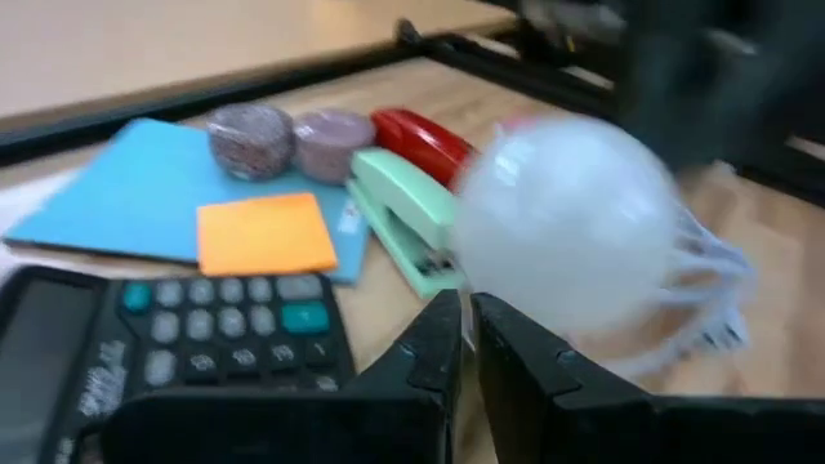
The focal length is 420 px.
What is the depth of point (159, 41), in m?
0.533
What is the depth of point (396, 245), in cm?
26.6
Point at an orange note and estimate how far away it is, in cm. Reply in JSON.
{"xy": [264, 232], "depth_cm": 26.1}
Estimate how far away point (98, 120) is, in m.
0.345
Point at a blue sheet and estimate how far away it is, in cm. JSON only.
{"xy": [123, 199], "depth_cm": 27.9}
